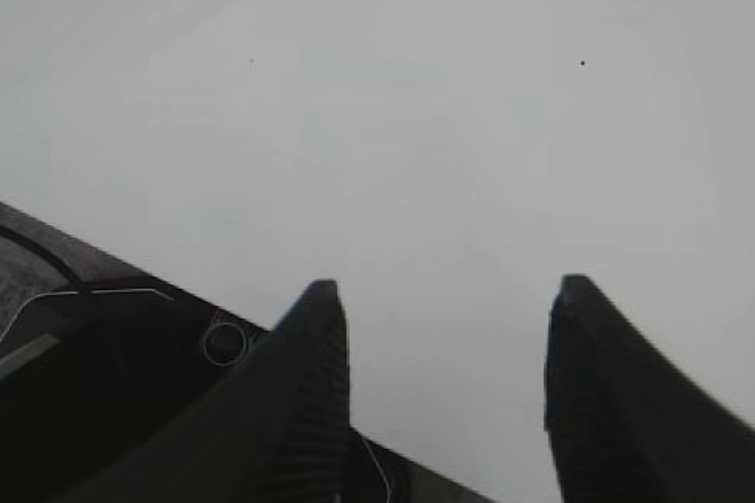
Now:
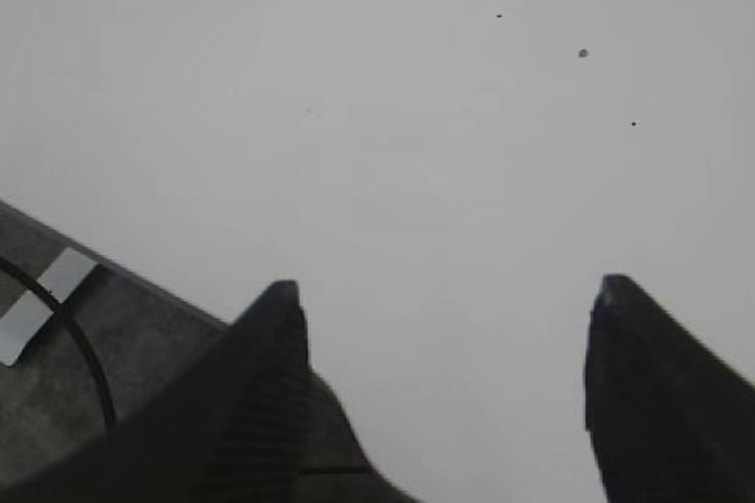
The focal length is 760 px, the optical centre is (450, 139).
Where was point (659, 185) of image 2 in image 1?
[603, 135]
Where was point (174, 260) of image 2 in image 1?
[143, 235]
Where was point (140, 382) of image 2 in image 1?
hidden
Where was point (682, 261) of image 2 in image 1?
[619, 217]
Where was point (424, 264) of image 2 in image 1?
[381, 230]
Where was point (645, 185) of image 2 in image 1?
[590, 135]
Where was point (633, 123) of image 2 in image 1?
[582, 62]
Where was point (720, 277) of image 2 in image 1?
[652, 231]
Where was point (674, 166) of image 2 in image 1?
[620, 113]
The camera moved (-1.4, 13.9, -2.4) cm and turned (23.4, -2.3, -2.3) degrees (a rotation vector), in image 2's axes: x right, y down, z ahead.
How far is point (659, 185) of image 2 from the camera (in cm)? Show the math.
In image 1: (603, 135)
Lens distortion: small
Corrected for the turn = (603, 135) rotated by (-23.4, 2.3, 2.3) degrees = (644, 472)
Disparity in y = 472 - 185 = 287 px
Pixels from centre = 472 - 139 = 333 px
Depth = (focal length × move down - pixels from centre × move ahead) / disparity = (760 × 13.9 - 333 × (-2.4)) / 287 = (10564 - (-799.2)) / 287 = 11363.2 / 287 = 39.6 cm
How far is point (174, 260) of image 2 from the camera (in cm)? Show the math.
In image 1: (143, 235)
Lens distortion: small
Corrected for the turn = (143, 235) rotated by (-23.4, 2.3, 2.3) degrees = (125, 569)
Disparity in y = 569 - 260 = 309 px
Pixels from centre = 569 - 139 = 430 px
Depth = (focal length × move down - pixels from centre × move ahead) / disparity = (760 × 13.9 - 430 × (-2.4)) / 309 = (10564 - (-1032)) / 309 = 11596 / 309 = 37.5 cm
